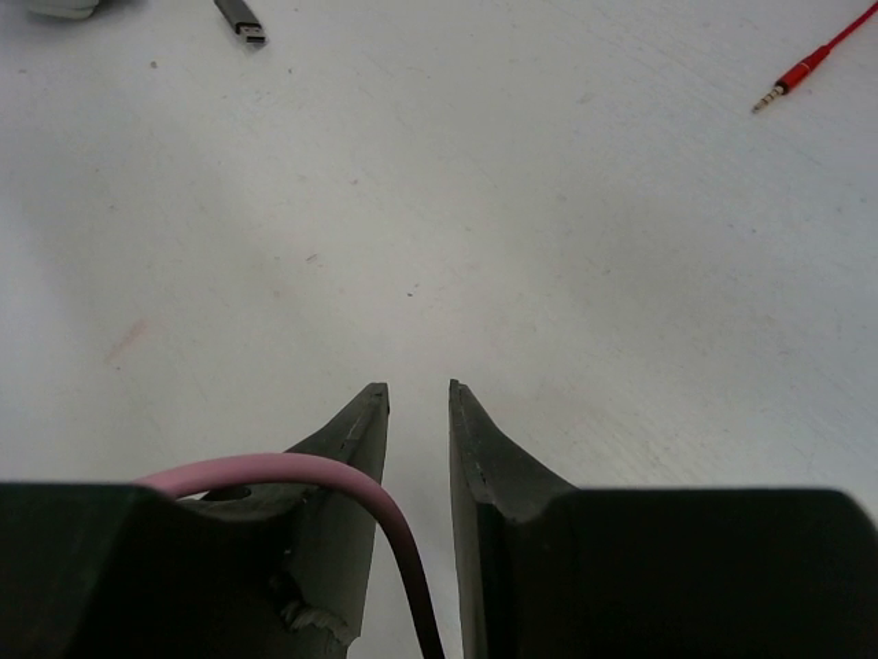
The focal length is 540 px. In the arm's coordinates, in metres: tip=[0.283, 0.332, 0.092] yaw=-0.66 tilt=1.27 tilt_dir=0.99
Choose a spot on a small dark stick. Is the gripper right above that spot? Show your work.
Small dark stick: at (240, 21)
Where the gripper would land: (471, 444)
Gap right in the picture ≈ -0.130 m
Gap up in the picture ≈ 0.250 m
Picture right, in the arm's axes = (cos(yaw), sin(yaw)) = (cos(-0.66), sin(-0.66)) = (0.790, -0.613)
Picture up, in the arm's axes = (-sin(yaw), cos(yaw)) = (0.613, 0.790)
Move = gap right × picture right + gap up × picture up = -0.130 × (0.790, -0.613) + 0.250 × (0.613, 0.790) = (0.051, 0.277) m
Target = tip + move = (0.283, 0.332) + (0.051, 0.277) = (0.334, 0.609) m
Distance to move = √(0.051² + 0.277²) = 0.282 m
Lined up (within 0.02 m)? 0.282 ≥ 0.02, so no
